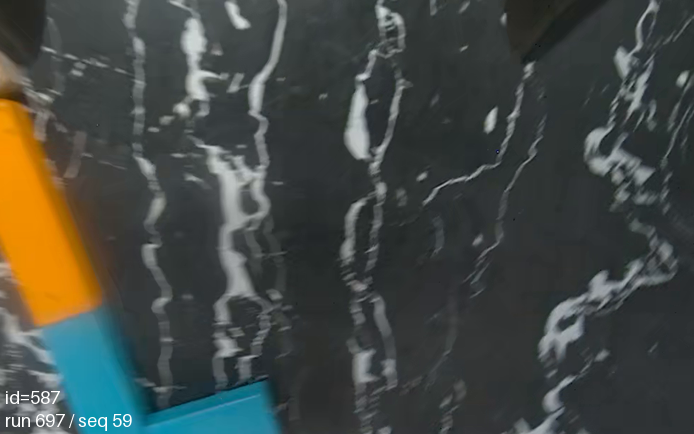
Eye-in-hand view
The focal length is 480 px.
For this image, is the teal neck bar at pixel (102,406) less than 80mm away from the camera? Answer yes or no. no
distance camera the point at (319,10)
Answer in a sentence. The distance between the lens and the point at (319,10) is 205mm.
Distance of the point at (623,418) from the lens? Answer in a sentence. Relative to the camera, the point at (623,418) sits at a depth of 235mm.
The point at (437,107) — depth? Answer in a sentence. The image puts the point at (437,107) at a depth of 214mm.
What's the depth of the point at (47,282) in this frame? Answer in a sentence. The z-distance from the camera to the point at (47,282) is 186mm.
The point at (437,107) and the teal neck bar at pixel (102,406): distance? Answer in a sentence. The 3D distance between the point at (437,107) and the teal neck bar at pixel (102,406) comes to 189mm.
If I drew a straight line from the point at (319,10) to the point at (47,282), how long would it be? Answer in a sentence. The actual distance between the point at (319,10) and the point at (47,282) is close to 153mm.
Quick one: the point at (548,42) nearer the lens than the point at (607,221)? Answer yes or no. yes
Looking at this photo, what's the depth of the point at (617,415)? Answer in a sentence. Relative to the camera, the point at (617,415) sits at a depth of 235mm.
